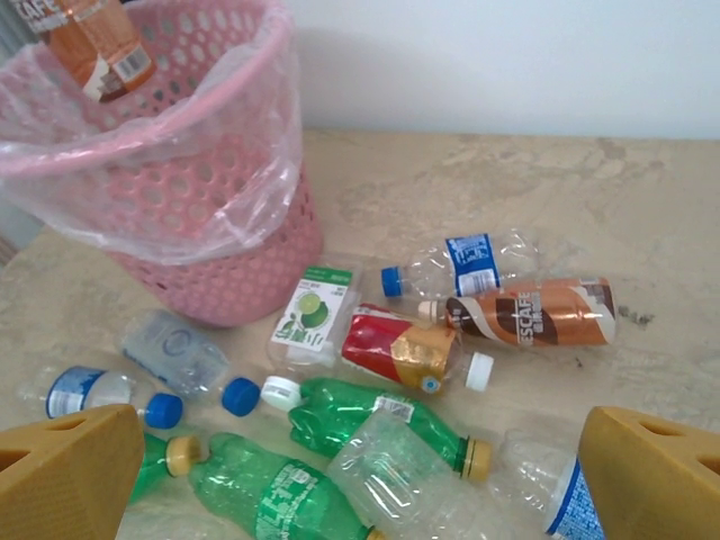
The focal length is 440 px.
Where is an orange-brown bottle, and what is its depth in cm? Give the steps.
Location: (554, 312)
Edge pixels: (516, 283), (517, 344)
Apparent span = √((517 − 516)² + (344 − 283)²) = 61 px
True span ≈ 5.2 cm
Depth = focal length × true span ÷ apparent span = 440 × 5.2 ÷ 61 = 37.5 cm
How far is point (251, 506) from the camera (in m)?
0.311
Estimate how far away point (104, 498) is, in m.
0.083
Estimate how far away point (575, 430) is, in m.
0.355
